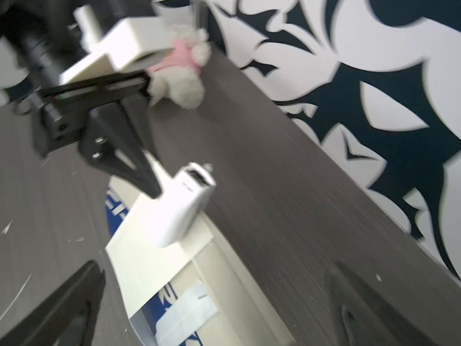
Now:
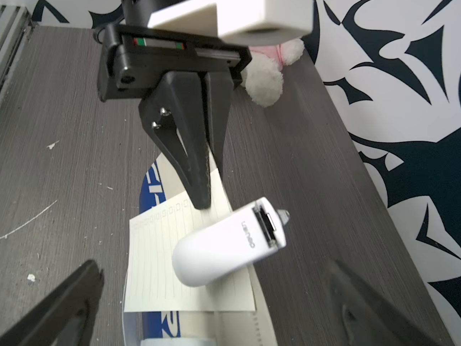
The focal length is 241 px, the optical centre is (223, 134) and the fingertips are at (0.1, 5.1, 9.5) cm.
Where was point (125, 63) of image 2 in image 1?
[55, 116]
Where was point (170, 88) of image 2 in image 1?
[98, 121]
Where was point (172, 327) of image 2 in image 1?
[171, 299]
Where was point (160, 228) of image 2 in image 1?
[132, 235]
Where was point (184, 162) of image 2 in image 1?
[132, 172]
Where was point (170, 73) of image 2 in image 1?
[93, 110]
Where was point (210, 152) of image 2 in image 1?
[147, 153]
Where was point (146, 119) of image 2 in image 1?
[88, 155]
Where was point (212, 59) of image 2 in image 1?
[122, 89]
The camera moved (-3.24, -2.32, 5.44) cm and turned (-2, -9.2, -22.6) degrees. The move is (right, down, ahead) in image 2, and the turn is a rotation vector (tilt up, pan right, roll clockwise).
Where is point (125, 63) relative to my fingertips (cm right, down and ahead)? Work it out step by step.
In image 1: (55, 116)
Lens distortion: small
Corrected for the turn = (55, 116) rotated by (2, 9.2, 22.6) degrees = (124, 58)
Parallax in y = 58 - 63 = -5 px, too small to triangulate
Estimated depth ≈ 12.9 cm
Right of the camera ≈ -5.2 cm
Down from the camera ≈ -3.5 cm
From the fingertips = (right, down, depth) - fingertips = (-5.2, -3.5, 12.9) - (0.1, 5.1, 9.5) = (-5.3, -8.6, 3.4) cm
Between the fingers? no
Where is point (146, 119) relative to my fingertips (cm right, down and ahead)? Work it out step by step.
In image 1: (88, 155)
Lens distortion: small, but non-square pixels can throw off triangulation
Estimated depth ≈ 17.6 cm
Right of the camera = (x - centre x) × depth / focal length = (146 - 223) × 17.6 / 241 = -5.6 cm
Down from the camera = (y - centre y) × depth / focal length = (119 - 134) × 17.6 / 241 = -1.1 cm
From the fingertips = (right, down, depth) - fingertips = (-5.6, -1.1, 17.6) - (0.1, 5.1, 9.5) = (-5.7, -6.2, 8.1) cm
Between the fingers? no
